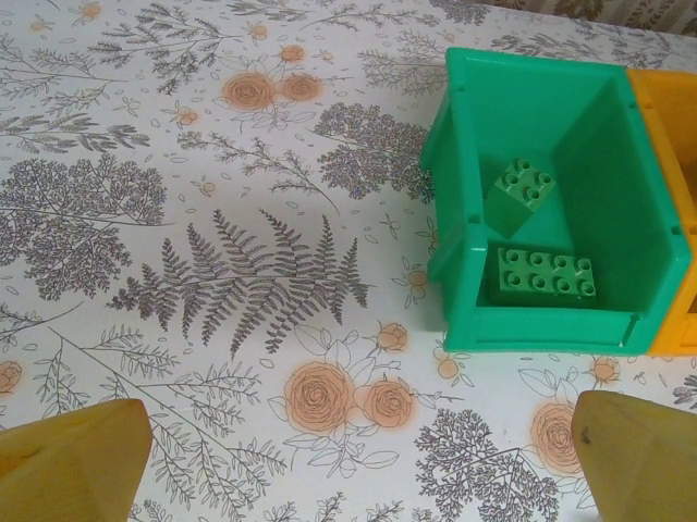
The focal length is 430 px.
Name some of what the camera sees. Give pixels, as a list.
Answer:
- green bin [457, 207]

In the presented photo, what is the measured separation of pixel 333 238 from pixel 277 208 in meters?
0.045

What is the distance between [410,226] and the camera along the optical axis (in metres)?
0.299

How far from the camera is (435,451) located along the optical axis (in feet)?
0.788

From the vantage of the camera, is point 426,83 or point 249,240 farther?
point 426,83

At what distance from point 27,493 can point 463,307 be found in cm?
19.2

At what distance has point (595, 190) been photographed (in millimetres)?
284

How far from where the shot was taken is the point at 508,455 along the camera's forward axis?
0.244 meters

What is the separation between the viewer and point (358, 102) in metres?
0.342

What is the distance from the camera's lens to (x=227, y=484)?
0.729ft

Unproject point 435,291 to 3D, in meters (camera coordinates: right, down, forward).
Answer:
(0.055, 0.020, 0.280)

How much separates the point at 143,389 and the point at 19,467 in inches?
7.45

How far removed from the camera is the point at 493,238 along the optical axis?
300 millimetres

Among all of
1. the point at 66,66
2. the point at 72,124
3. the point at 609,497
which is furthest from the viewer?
the point at 66,66

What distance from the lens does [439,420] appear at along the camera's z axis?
9.75 inches

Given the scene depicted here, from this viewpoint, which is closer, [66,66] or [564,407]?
[564,407]

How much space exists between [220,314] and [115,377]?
0.217ft

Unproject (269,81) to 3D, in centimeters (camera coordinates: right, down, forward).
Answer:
(-6.7, -14.6, 34.2)
